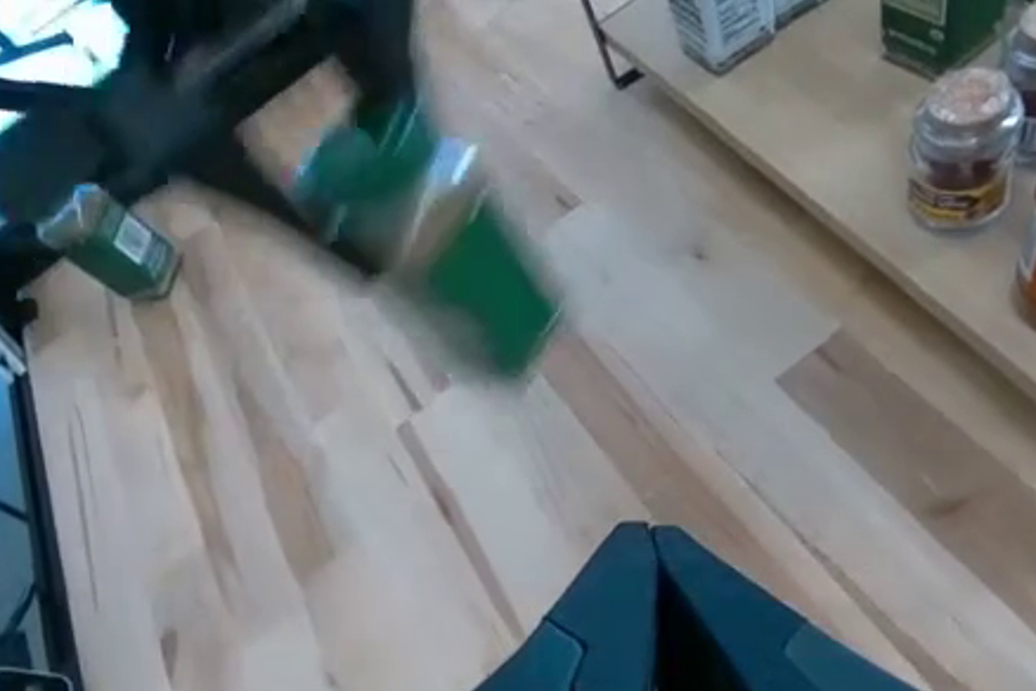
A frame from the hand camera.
estimated width of the spice jar at pixel 968,121 (cm) = 4
the spice jar at pixel 968,121 major axis length (cm) = 6
the spice jar at pixel 968,121 depth estimate (cm) = 29
